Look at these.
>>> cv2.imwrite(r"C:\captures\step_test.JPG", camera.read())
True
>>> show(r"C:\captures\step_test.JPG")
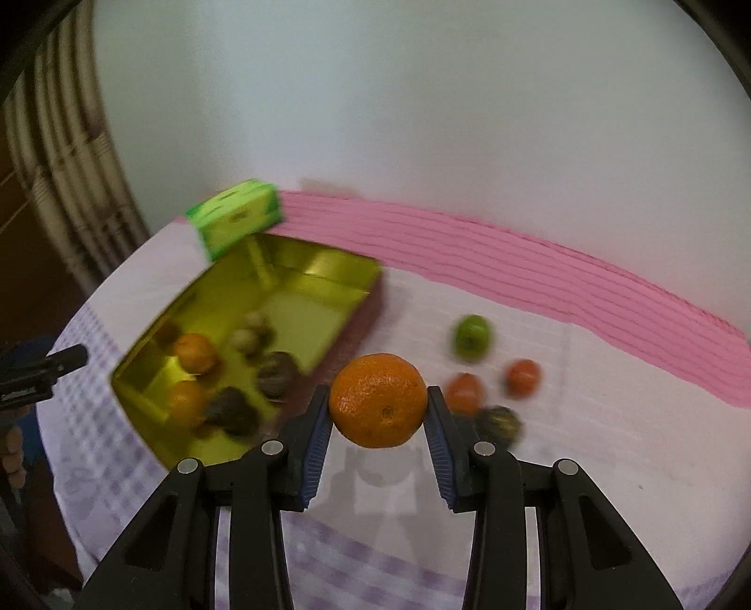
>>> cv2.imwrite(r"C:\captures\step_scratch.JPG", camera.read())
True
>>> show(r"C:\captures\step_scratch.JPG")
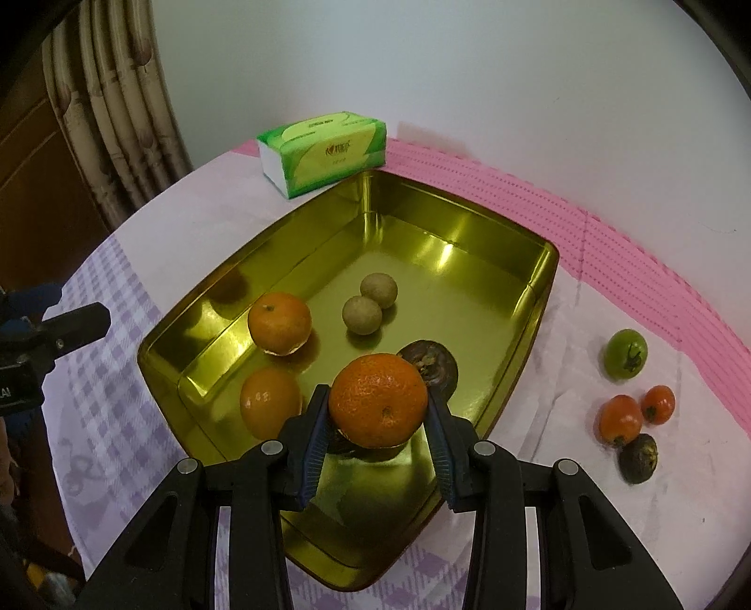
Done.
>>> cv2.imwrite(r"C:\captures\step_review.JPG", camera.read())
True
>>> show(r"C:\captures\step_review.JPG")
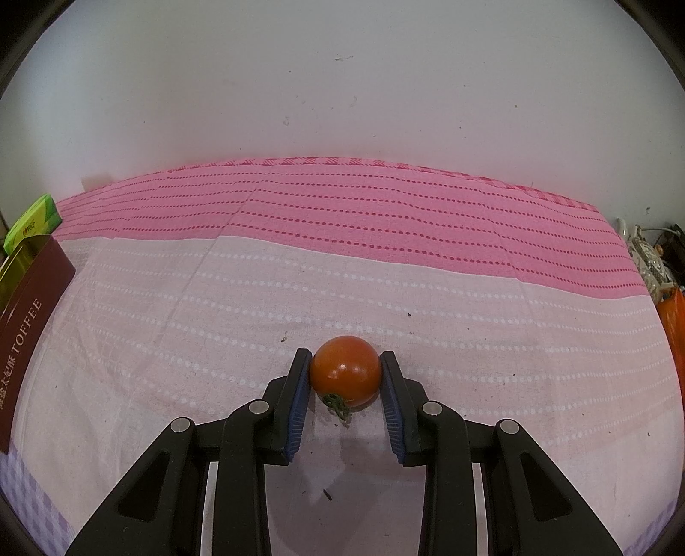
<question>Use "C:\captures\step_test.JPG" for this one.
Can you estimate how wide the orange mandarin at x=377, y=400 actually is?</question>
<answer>3.8 cm</answer>
